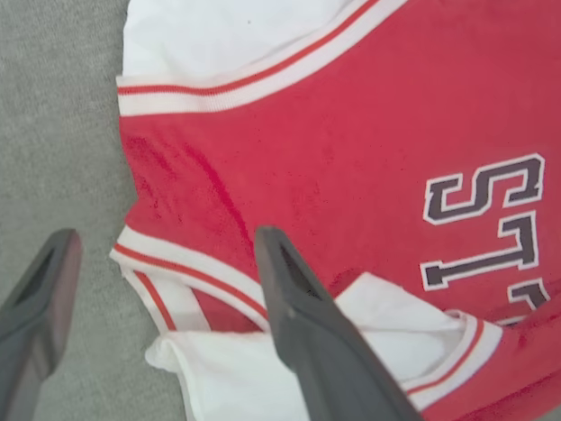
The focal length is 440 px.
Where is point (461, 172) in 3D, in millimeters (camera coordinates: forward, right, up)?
(251, 90, 20)

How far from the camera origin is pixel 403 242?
23.9 centimetres

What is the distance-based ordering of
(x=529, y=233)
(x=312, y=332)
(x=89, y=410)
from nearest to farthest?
1. (x=312, y=332)
2. (x=89, y=410)
3. (x=529, y=233)

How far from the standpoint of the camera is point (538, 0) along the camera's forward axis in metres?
0.274

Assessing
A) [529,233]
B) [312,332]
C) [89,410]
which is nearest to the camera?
[312,332]

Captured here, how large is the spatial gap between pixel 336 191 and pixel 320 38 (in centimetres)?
8.0

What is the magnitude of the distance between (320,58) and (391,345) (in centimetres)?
14.2

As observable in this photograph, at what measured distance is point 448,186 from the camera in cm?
24.8

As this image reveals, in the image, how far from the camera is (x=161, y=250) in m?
0.199

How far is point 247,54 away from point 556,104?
171mm

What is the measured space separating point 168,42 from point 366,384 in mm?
190

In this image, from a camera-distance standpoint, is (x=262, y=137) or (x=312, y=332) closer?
(x=312, y=332)

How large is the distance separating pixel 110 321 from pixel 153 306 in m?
0.022

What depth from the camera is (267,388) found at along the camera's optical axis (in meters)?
0.191

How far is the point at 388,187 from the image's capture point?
0.239 meters

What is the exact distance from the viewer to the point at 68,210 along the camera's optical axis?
0.647ft

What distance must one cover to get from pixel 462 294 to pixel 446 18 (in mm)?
145

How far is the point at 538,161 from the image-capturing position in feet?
0.866

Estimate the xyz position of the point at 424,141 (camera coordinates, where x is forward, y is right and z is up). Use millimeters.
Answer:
(246, 72, 35)

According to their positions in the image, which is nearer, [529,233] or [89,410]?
[89,410]

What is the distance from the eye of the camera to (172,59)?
0.211 meters

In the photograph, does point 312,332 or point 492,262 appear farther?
point 492,262

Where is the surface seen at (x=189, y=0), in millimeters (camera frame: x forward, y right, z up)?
(218, -45, 107)
